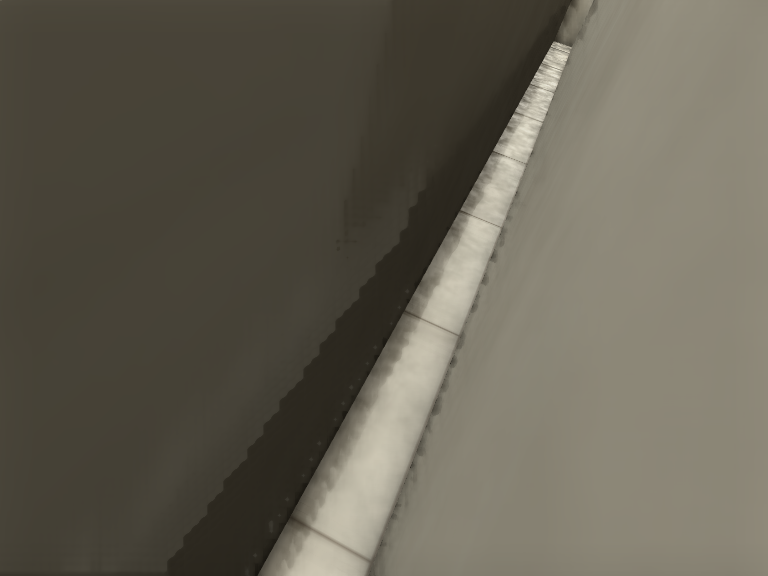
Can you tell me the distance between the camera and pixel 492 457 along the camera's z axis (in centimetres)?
16.7

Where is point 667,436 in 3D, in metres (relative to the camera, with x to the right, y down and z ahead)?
(0.045, 0.023, 0.068)

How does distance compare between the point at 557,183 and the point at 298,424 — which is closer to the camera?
the point at 298,424

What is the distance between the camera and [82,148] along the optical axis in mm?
66

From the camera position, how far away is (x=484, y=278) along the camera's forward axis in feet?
2.476

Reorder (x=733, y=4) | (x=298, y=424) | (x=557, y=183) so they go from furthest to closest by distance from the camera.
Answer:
(x=557, y=183) > (x=298, y=424) > (x=733, y=4)

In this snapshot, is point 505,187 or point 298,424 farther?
point 505,187

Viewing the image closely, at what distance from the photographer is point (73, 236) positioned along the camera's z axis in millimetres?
71

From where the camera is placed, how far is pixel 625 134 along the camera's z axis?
187 mm

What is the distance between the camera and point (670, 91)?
15.0 cm

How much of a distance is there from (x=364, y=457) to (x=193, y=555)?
1.115ft

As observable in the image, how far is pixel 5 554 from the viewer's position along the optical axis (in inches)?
3.44

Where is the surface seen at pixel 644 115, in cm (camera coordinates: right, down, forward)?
(10.3, -6.8, 17.0)

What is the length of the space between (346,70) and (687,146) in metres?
0.101

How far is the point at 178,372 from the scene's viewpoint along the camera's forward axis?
0.395ft

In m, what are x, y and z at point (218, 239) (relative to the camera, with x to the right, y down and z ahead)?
(-0.043, -0.013, 0.111)

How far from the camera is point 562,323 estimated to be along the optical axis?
154 millimetres

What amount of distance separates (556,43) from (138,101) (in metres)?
2.699

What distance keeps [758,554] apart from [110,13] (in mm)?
104

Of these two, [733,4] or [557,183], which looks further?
[557,183]

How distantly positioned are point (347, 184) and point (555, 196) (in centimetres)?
19.8

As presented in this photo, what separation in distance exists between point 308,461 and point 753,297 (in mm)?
415

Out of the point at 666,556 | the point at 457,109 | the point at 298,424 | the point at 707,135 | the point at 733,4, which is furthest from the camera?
the point at 457,109
